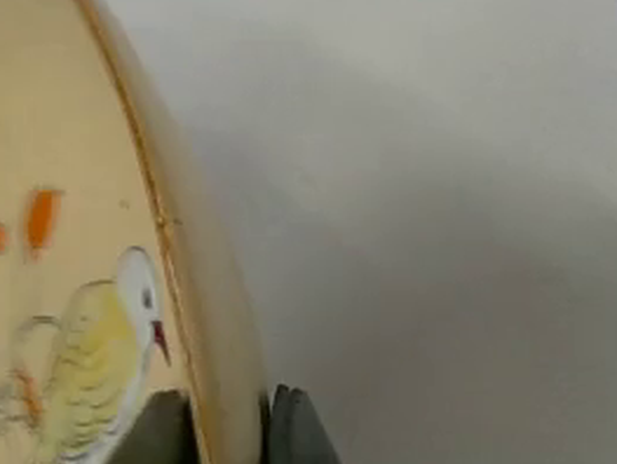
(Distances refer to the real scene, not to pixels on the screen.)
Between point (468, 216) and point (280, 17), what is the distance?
114 millimetres

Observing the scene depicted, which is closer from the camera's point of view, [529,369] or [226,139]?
[529,369]

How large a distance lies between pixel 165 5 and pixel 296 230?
5.13 inches

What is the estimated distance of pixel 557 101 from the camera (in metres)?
0.257

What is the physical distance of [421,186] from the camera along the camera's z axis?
28.9cm

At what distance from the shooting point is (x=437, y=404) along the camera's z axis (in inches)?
10.91

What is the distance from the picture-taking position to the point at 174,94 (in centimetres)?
38.6

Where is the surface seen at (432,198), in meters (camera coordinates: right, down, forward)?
(0.038, -0.010, 0.286)

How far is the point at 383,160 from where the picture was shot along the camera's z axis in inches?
11.86

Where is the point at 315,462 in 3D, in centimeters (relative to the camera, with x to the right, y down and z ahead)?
(0.1, 2.7, 10.7)

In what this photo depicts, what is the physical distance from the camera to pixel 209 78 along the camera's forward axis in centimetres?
37.0

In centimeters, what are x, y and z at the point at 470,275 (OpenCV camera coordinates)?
(4.7, 1.3, 27.3)

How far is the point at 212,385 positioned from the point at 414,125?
0.193 meters

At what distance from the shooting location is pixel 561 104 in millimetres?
256

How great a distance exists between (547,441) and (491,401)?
2.1 cm

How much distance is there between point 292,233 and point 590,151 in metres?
0.115

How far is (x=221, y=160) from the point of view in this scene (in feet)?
1.184

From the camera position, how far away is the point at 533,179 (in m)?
0.260

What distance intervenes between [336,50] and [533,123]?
8.5cm
